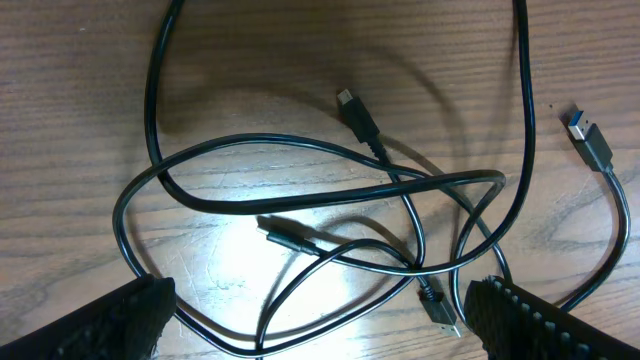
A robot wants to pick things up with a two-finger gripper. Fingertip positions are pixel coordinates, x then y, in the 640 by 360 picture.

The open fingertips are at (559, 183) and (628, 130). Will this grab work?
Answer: Yes

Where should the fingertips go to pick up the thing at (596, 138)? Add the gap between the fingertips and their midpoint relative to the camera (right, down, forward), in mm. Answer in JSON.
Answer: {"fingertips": [[573, 177], [617, 135]], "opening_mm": 36, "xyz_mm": [165, -14, 194]}

